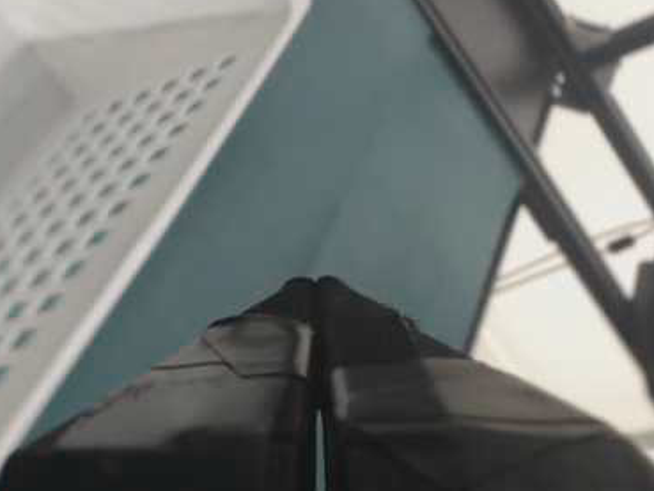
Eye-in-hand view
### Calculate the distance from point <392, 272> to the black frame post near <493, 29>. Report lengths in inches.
Around 9.9 inches.

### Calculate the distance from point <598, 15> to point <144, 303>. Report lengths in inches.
Around 39.1 inches.

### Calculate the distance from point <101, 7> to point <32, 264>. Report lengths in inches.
Around 6.2 inches.

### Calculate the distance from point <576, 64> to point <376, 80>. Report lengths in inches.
Around 10.4 inches.

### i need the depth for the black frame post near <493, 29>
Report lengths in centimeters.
Around 82.3 centimeters.

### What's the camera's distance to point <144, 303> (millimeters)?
Around 506 millimeters.

